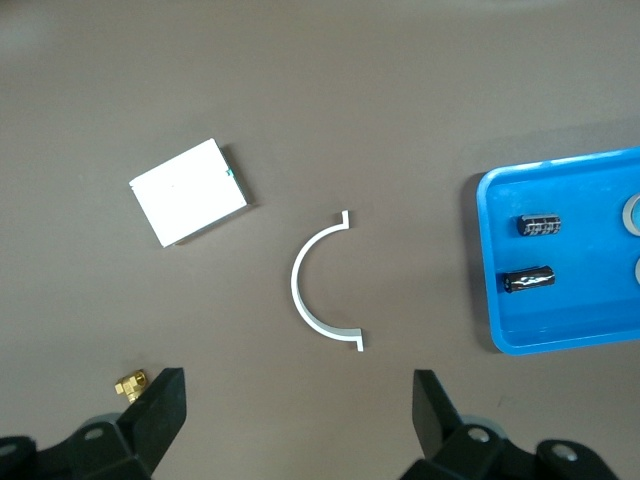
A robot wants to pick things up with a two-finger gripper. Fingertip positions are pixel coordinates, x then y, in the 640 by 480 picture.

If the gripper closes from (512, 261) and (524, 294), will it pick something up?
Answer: Yes

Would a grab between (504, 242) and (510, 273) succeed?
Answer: No

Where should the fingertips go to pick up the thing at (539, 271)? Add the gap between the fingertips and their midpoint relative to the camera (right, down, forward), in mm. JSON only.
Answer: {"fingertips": [[520, 261], [526, 292]], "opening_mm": 46, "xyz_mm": [287, 47, 553]}

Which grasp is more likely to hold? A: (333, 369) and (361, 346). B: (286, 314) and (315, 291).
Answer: B

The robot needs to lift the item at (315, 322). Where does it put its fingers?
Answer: [[285, 287], [306, 285]]

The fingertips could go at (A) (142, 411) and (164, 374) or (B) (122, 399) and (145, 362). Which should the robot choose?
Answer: B

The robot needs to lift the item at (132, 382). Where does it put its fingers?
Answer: [[120, 369], [144, 391]]

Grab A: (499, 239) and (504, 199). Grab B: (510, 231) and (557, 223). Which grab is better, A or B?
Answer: B

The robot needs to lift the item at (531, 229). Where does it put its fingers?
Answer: [[533, 207], [533, 241]]

